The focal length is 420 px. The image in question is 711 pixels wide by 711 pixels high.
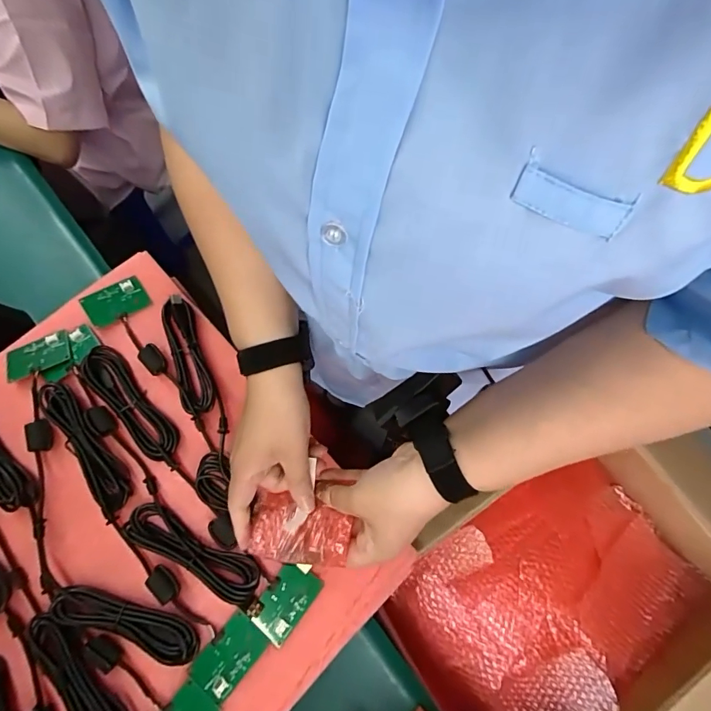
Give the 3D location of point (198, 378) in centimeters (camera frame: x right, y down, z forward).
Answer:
(-18.0, 2.6, 48.6)

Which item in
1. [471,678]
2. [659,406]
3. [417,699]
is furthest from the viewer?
[471,678]

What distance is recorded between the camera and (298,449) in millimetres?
351

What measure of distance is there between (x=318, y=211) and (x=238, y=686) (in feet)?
1.448

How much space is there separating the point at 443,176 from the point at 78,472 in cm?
49.3

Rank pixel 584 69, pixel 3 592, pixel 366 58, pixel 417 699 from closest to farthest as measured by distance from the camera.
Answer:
pixel 584 69 < pixel 366 58 < pixel 3 592 < pixel 417 699

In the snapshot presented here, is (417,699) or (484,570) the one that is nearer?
(417,699)

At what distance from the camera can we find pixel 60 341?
49.1 cm

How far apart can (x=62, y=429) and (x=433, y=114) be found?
0.491m

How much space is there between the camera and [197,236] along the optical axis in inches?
14.01

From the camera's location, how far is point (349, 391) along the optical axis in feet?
1.671

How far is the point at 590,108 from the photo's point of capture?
12.3 cm

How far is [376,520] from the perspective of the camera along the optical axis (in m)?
0.313

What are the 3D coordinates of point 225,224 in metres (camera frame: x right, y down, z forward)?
(-0.106, -0.107, 0.346)

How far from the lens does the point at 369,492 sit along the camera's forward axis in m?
0.313

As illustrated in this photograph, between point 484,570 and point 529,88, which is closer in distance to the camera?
point 529,88

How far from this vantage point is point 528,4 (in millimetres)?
122

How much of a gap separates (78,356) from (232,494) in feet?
0.895

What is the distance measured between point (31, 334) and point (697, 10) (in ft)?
2.009

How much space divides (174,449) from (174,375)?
3.33 inches

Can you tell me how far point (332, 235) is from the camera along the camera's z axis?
18.5cm

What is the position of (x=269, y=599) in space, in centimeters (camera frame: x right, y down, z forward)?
(-8.7, 24.6, 42.8)
